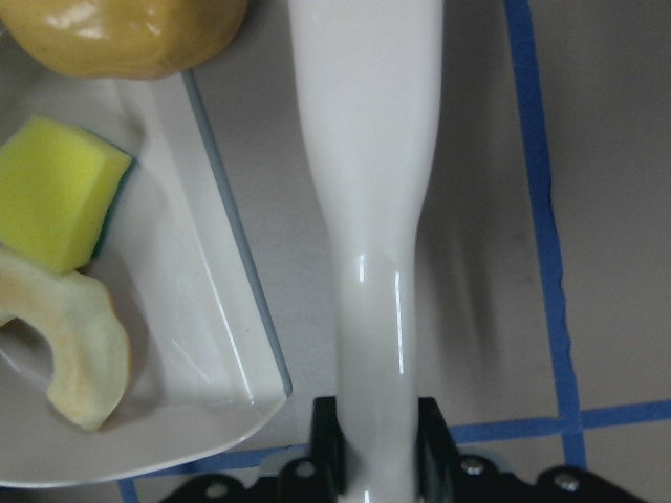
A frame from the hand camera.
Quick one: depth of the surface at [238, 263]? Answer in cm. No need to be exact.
24 cm.
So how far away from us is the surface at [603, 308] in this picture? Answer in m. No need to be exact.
0.22 m.
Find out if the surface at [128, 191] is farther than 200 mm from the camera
Yes.
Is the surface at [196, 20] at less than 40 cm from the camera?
Yes.
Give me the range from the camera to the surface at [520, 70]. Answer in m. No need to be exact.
0.20 m.
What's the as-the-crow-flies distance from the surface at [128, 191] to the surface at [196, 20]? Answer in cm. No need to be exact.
10 cm.
